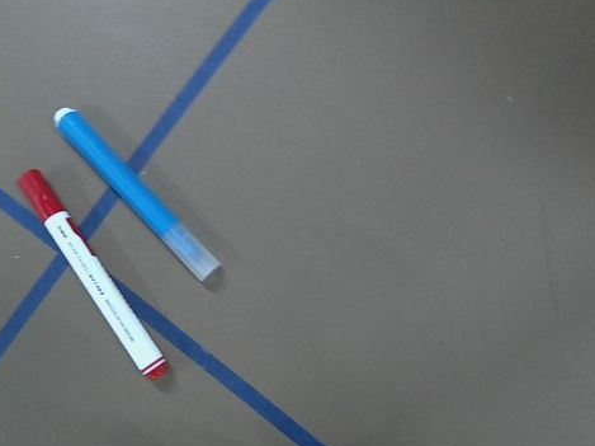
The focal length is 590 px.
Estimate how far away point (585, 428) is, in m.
0.324
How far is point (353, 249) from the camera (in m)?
0.339
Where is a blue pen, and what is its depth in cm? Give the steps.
Location: (71, 123)
Edges: (58, 110), (210, 273)
Span in the image = sqrt((210 - 58)^2 + (273 - 110)^2) = 223 px
Physical span: about 13.2 cm
Distance from the camera = focal length * physical span / span in the image = 590 * 13.2 / 223 = 34.9 cm
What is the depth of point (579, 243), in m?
0.327
